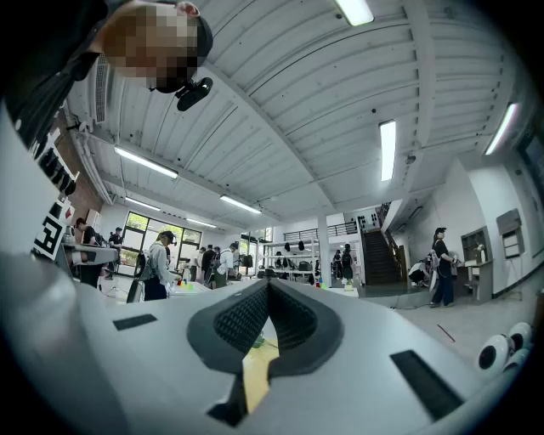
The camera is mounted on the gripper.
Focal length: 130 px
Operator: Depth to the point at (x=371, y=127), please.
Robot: Approx. 1.32m.
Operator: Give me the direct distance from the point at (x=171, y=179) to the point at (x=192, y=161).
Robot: Approx. 1.01m.
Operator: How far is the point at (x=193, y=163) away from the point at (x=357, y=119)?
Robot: Approx. 2.81m.
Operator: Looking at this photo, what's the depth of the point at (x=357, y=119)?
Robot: Approx. 1.27m.
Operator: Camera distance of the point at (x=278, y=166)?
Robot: Approx. 2.29m.
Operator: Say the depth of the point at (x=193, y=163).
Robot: Approx. 2.16m.
